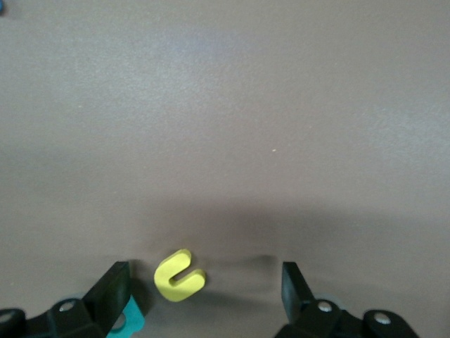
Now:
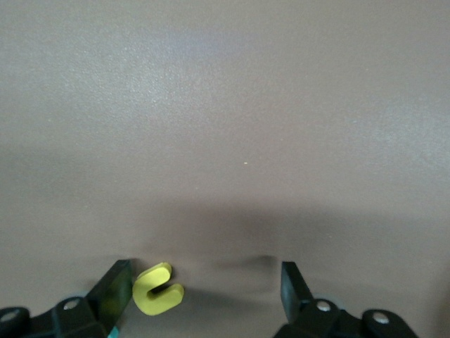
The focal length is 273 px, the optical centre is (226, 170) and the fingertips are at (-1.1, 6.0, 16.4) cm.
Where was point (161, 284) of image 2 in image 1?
[183, 270]
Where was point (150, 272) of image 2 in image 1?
[170, 259]
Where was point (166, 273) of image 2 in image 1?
[187, 259]
